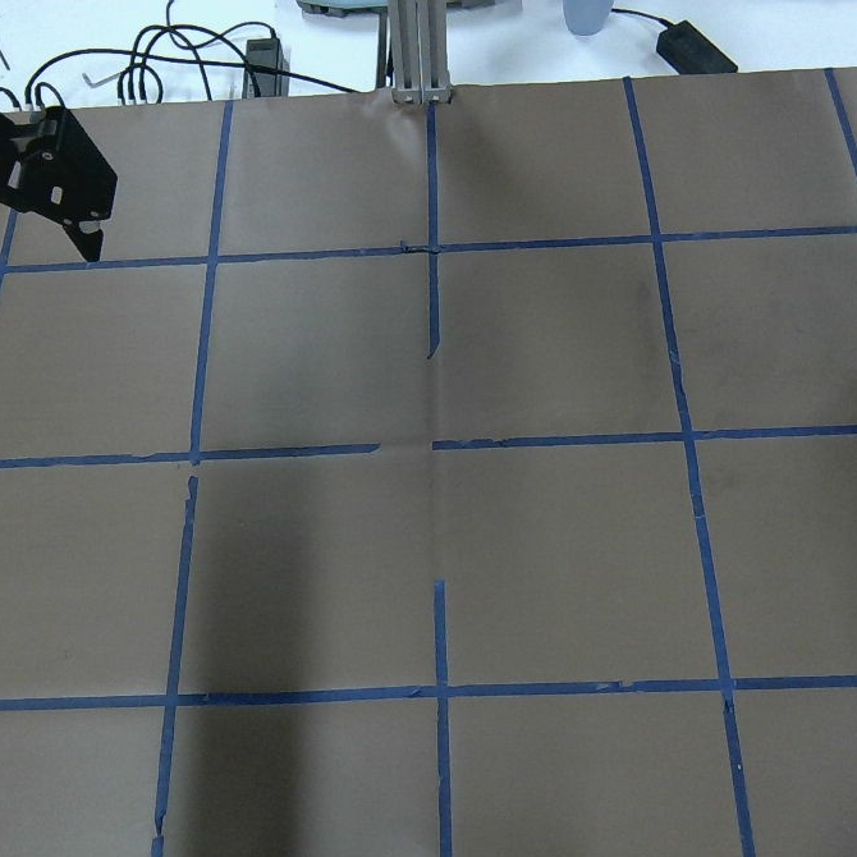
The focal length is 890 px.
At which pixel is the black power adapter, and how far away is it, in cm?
(679, 44), 117.2 cm
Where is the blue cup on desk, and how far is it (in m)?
(582, 17), 1.184 m
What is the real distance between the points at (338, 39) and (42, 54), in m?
0.413
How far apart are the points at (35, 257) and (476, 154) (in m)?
0.516
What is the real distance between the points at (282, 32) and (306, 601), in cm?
83.0
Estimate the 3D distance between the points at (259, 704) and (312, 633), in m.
0.077
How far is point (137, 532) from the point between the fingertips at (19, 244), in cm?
38.7
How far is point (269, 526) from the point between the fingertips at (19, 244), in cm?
39.0
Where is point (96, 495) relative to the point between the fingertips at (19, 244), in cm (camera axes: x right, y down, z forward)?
-7.8, 16.4, 34.7
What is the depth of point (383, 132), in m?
1.050
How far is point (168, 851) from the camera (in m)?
0.742
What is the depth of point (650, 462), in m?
0.863
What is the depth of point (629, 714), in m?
0.769
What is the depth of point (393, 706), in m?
0.781
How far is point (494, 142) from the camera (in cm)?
104.1
